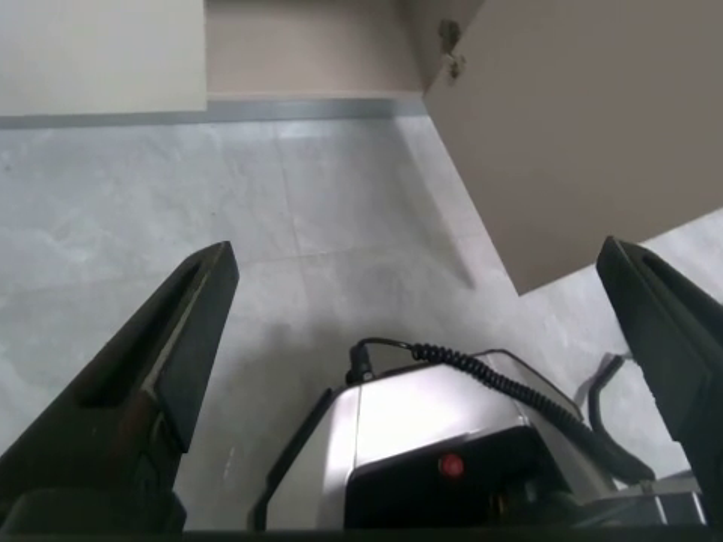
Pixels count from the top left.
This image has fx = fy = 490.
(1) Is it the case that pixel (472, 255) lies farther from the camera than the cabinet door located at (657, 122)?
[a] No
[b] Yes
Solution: b
